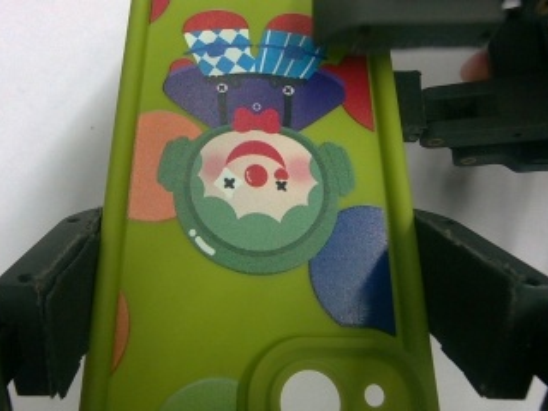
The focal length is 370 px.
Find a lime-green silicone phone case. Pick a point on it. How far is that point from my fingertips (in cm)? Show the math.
Where the fingertips would meet: at (252, 230), depth ≈ 11.4 cm
Lime-green silicone phone case: at (259, 293), depth ≈ 7.6 cm
Forward = object depth - fingertip depth = 7.6 - 11.4 = -3.8 cm
Right of the fingertips ≈ -0.2 cm
Down from the fingertips ≈ 1.1 cm
Distance = sqrt(forward^2 + right^2 + down^2) = sqrt((-3.8)^2 + (-0.2)^2 + 1.1^2) = 4.0 cm
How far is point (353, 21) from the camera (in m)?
0.078
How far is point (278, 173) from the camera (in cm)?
8.3
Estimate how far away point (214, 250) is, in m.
0.078
